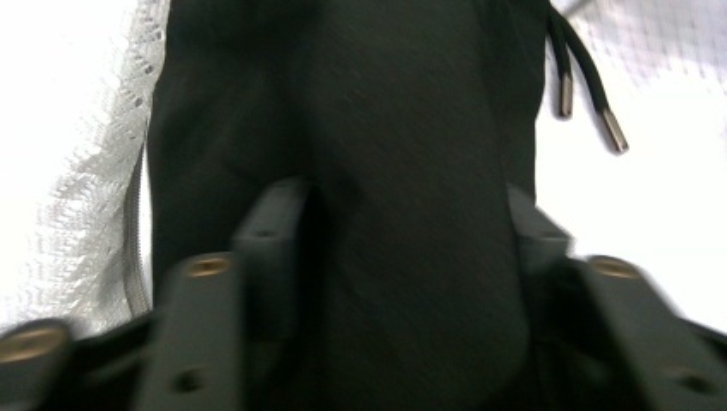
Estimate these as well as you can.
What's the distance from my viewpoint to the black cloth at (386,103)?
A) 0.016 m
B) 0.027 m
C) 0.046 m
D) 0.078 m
D)
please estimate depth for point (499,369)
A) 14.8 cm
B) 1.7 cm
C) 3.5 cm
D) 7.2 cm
D)
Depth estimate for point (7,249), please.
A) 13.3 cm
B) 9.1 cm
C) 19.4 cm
A)
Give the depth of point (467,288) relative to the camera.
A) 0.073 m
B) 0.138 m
A)
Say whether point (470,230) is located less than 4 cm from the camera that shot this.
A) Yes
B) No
B)
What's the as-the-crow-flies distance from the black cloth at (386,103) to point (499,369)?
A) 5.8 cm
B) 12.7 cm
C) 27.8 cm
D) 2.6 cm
A)
